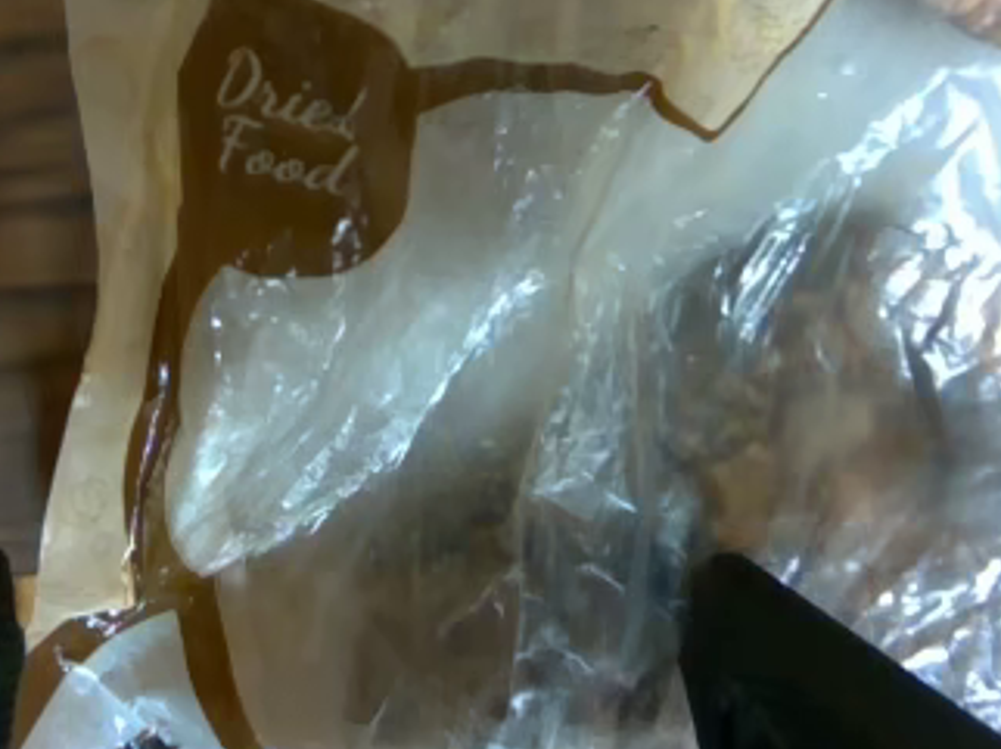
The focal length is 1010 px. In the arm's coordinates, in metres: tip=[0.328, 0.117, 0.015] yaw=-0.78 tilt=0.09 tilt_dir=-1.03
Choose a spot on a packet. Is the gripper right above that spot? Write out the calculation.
Packet: at (607, 293)
Going straight down, the gripper lands at: (353, 550)
Offset right in the image ≈ 0.025 m
Offset up in the image ≈ 0.025 m
Image right, in the arm's axes = (cos(yaw), sin(yaw)) = (cos(-0.78), sin(-0.78)) = (0.711, -0.703)
Image up, in the arm's axes = (-sin(yaw), cos(yaw)) = (0.703, 0.711)
Move = offset right × image right + offset up × image up = 0.025 × (0.711, -0.703) + 0.025 × (0.703, 0.711) = (0.035, 0.000) m
New position = tip + move = (0.328, 0.117) + (0.035, 0.000) = (0.363, 0.117) m
Distance to move = √(0.035² + 0.000²) = 0.035 m
Lined up (within 0.02 m)? 0.035 ≥ 0.02, so no
